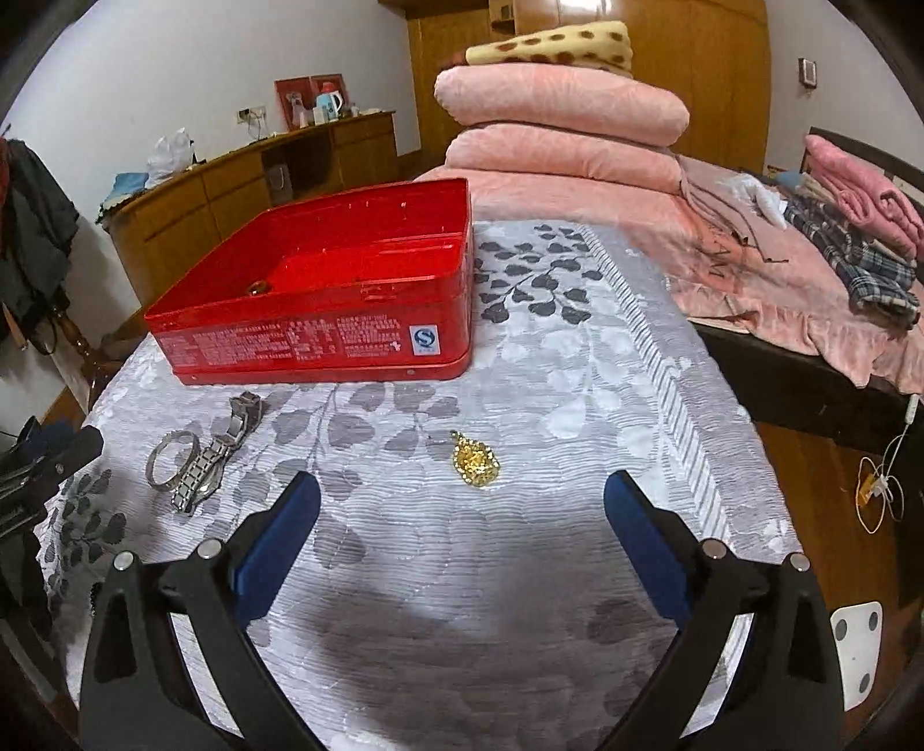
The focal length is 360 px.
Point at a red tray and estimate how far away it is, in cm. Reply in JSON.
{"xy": [328, 267], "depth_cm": 34.6}
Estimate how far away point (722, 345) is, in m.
0.609
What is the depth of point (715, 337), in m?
0.608
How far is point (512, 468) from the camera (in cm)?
16.5
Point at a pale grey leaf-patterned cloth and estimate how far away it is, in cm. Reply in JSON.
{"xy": [438, 614], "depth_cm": 11.7}
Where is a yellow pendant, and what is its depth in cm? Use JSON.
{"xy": [476, 463], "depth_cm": 16.4}
